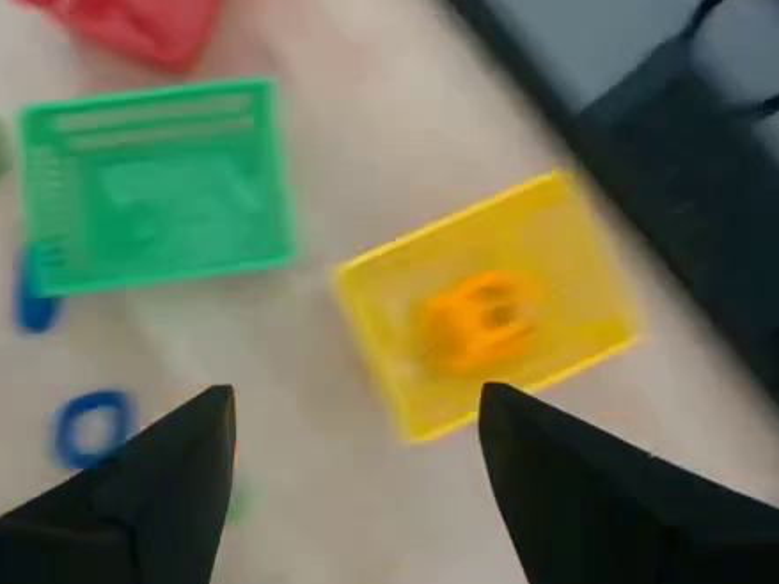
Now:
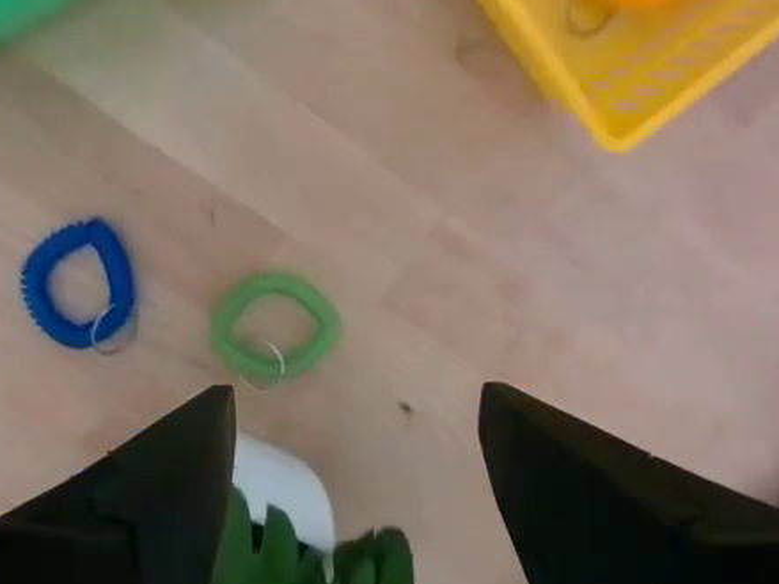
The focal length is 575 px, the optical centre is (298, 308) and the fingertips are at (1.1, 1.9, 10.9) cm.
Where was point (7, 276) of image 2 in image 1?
[52, 408]
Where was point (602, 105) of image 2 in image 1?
[420, 417]
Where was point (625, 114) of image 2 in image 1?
[427, 426]
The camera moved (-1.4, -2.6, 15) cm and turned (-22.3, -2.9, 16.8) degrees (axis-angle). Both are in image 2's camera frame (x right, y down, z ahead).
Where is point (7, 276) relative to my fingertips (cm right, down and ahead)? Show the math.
In image 1: (52, 408)
Lens distortion: small
Without the rotation = (52, 408) rotated by (22.3, 2.9, -16.8) degrees = (94, 246)
Disparity in x = 94 − 7 = 87 px
Pixels from centre = 94 − 298 = -204 px
Depth = (focal length × move right − pixels from centre × move ahead) ÷ disparity = (575 × (-1.4) − (-204) × 15) ÷ 87 = (-805 − (-3060)) ÷ 87 = 2255 ÷ 87 = 25.9 cm
Right of the camera ≈ -13.2 cm
Down from the camera ≈ -1.5 cm
From the fingertips = (right, down, depth) − fingertips = (-13.2, -1.5, 25.9) − (1.1, 1.9, 10.9) = (-14.3, -3.4, 15.0) cm
If I closed now, would that point be between the fingertips? no
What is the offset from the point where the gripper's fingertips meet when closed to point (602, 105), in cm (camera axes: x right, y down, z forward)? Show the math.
In image 1: (420, 417)
Lens distortion: small
Without the rotation = (420, 417) rotated by (22.3, 2.9, -16.8) degrees = (446, 147)
Disparity in x = 446 − 602 = -156 px
Pixels from centre = 446 − 298 = 148 px
Depth = (focal length × move right − pixels from centre × move ahead) ÷ disparity = (575 × (-1.4) − 148 × 15) ÷ (-156) = (-805 − 2220) ÷ (-156) = -3025 ÷ (-156) = 19.4 cm
Right of the camera ≈ 10.4 cm
Down from the camera ≈ -6.9 cm
From the fingertips = (right, down, depth) − fingertips = (10.4, -6.9, 19.4) − (1.1, 1.9, 10.9) = (9.3, -8.8, 8.5) cm
If I closed now, would that point be between the fingertips? no
